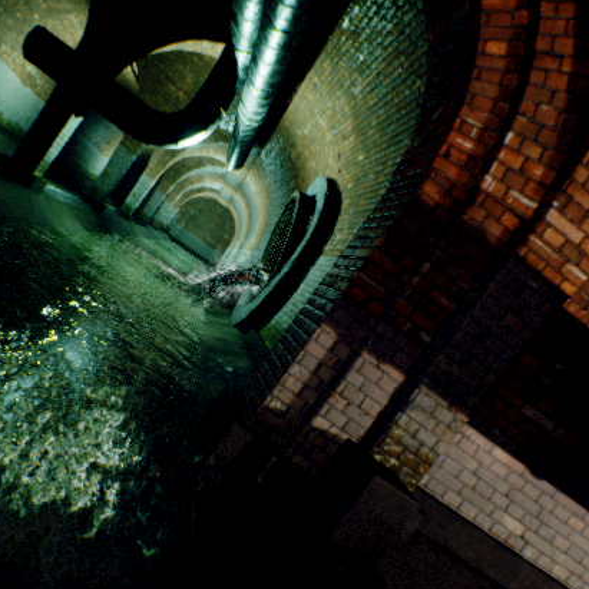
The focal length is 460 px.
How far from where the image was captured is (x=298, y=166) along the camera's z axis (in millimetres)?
11539

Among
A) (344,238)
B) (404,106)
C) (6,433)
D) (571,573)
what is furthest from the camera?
(344,238)

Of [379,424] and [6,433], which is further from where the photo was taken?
[379,424]

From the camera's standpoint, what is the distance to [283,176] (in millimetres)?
13667

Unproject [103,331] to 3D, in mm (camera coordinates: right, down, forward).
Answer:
(-2104, 410, 4812)

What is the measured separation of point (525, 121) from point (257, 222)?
18.1 metres

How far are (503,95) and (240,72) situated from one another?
580cm

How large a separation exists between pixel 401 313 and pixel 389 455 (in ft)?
3.05

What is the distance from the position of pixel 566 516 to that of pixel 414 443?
1.48m

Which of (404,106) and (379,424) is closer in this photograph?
(379,424)

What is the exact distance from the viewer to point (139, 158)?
1303 inches

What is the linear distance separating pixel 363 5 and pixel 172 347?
15.4ft

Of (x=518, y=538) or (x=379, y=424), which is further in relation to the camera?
(x=518, y=538)

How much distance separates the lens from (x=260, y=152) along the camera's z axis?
14.7m

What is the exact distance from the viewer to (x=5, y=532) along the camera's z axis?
176cm

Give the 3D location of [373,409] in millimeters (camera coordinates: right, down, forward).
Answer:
(501, 761, 3085)

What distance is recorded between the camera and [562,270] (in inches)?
122

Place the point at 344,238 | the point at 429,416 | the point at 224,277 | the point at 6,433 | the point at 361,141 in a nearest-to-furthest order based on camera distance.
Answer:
the point at 6,433 → the point at 429,416 → the point at 344,238 → the point at 361,141 → the point at 224,277

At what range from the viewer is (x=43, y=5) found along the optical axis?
39.6 ft

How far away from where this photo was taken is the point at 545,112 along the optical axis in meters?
3.07

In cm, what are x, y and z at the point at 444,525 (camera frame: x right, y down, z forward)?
(103, 161, 328)

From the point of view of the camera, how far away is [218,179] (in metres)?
25.4

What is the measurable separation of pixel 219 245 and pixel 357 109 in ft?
101
